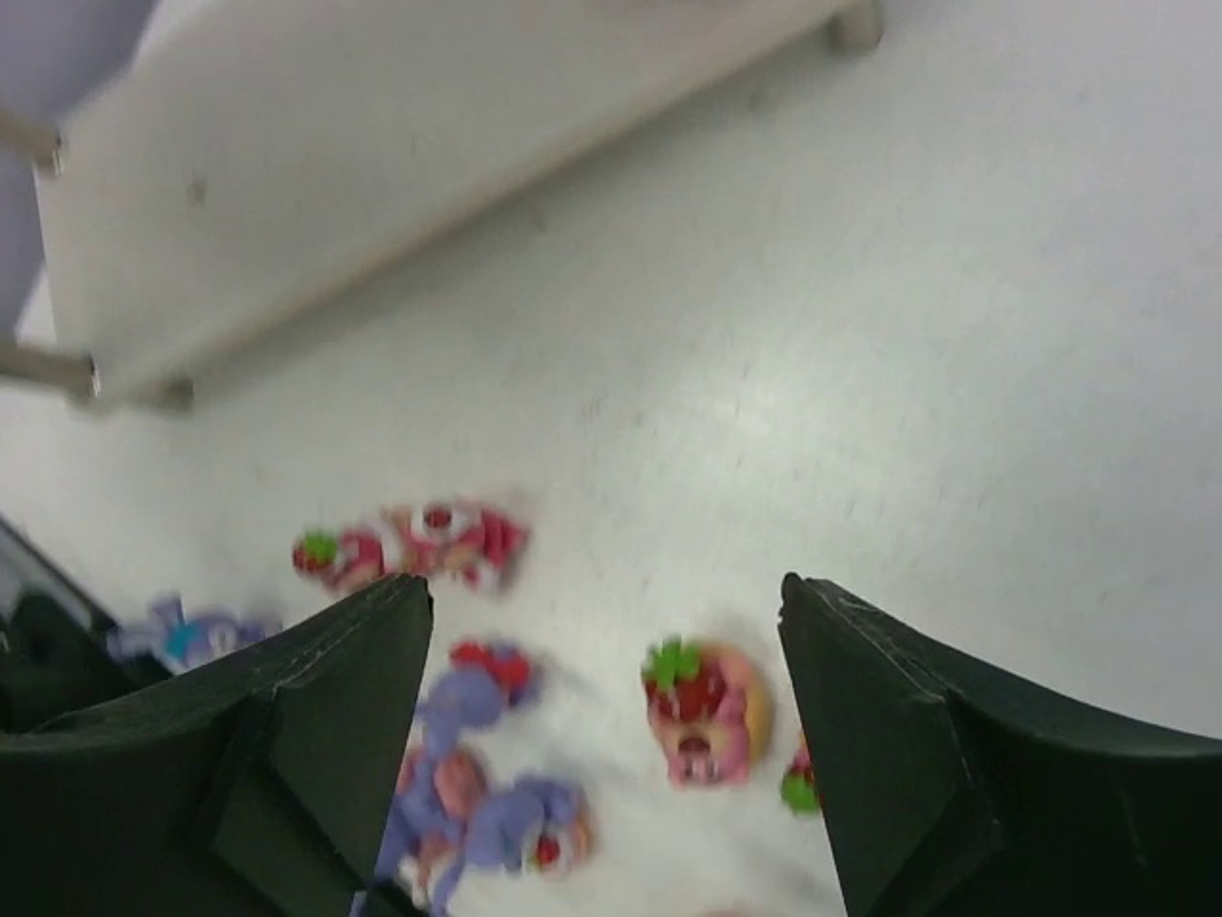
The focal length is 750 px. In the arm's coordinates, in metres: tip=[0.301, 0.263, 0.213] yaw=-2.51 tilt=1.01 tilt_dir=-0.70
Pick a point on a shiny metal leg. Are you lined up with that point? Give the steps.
Shiny metal leg: at (854, 29)
Spot straight below the gripper: (764, 541)
Offset right in the picture ≈ 0.048 m
Offset up in the picture ≈ 0.234 m
Picture right, in the arm's axes = (cos(yaw), sin(yaw)) = (cos(-2.51), sin(-2.51)) = (-0.807, -0.590)
Picture up, in the arm's axes = (-sin(yaw), cos(yaw)) = (0.590, -0.807)
Move = offset right × picture right + offset up × picture up = 0.048 × (-0.807, -0.590) + 0.234 × (0.590, -0.807) = (0.099, -0.217) m
Goal = tip + move = (0.301, 0.263) + (0.099, -0.217) = (0.400, 0.046) m
Length of the move = √(0.099² + (-0.217)²) = 0.239 m
Lined up (within 0.02 m)? 0.239 ≥ 0.02, so no
